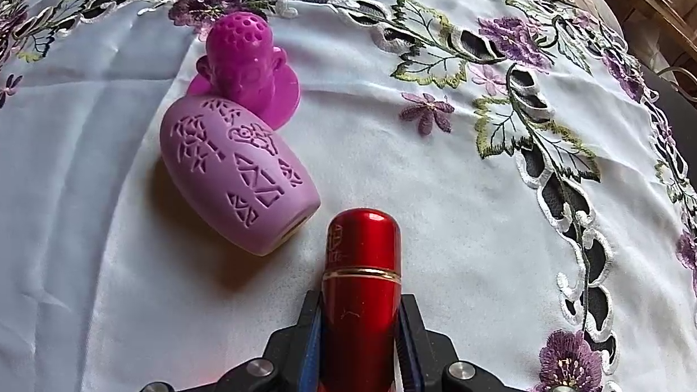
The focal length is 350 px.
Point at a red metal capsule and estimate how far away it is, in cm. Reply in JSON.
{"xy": [361, 315], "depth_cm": 10.0}
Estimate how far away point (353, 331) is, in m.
0.100
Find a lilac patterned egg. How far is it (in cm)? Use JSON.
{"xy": [238, 180], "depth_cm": 10.9}
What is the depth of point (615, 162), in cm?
18.6
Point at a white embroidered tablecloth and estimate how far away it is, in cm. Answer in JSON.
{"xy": [81, 270], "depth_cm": 10.3}
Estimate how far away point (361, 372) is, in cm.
9.7
